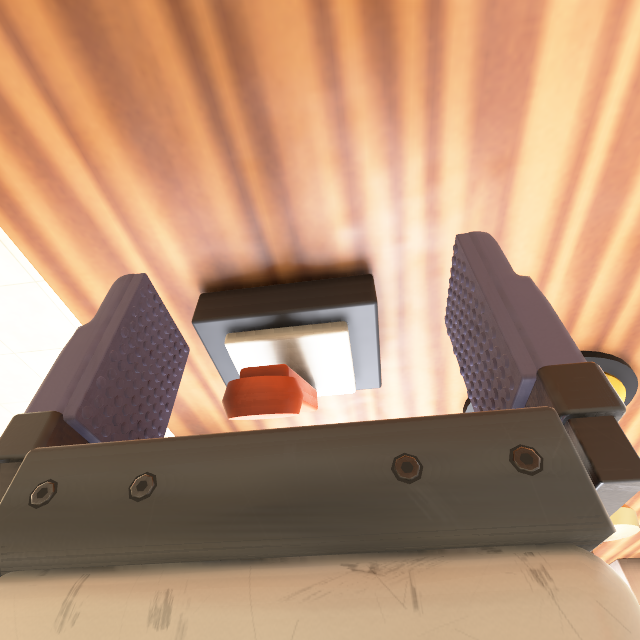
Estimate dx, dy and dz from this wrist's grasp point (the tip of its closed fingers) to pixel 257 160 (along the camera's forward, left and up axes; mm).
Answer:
(22, 20, 56)

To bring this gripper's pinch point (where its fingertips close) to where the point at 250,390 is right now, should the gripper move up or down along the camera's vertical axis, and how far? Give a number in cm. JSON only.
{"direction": "down", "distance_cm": 2.9}

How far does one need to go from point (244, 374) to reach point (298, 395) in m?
0.022

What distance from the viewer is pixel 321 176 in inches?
6.22

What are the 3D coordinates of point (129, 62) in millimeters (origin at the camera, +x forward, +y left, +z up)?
(130, 64, 86)

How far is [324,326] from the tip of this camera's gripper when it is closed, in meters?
0.054

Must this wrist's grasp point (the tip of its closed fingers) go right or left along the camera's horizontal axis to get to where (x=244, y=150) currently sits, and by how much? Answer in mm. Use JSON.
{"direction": "left", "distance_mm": 24}

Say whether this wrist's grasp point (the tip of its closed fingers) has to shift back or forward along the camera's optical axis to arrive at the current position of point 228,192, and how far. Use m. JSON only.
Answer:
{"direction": "forward", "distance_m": 0.032}

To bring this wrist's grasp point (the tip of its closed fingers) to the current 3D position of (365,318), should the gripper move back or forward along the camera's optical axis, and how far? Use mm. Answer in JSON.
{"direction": "forward", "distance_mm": 54}

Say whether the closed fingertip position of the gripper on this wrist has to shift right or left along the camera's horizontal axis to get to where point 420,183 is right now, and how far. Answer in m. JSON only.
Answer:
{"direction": "right", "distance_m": 0.046}

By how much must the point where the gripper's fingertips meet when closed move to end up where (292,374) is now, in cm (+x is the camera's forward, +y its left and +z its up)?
(1.3, 0.5, -2.7)

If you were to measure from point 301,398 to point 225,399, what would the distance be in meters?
0.025

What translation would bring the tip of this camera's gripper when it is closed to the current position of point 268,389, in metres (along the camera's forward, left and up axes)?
(-0.009, 0.011, -0.029)

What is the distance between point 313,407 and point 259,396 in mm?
77

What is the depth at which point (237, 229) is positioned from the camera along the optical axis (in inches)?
6.90

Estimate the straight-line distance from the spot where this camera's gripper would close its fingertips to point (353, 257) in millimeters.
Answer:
64

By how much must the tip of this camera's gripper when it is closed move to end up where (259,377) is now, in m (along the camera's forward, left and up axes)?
(-0.007, 0.014, -0.026)

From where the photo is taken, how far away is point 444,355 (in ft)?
0.786

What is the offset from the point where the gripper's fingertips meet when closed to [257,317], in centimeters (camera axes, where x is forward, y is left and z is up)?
(5.3, 2.5, -0.6)

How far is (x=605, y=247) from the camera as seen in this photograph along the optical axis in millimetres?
184
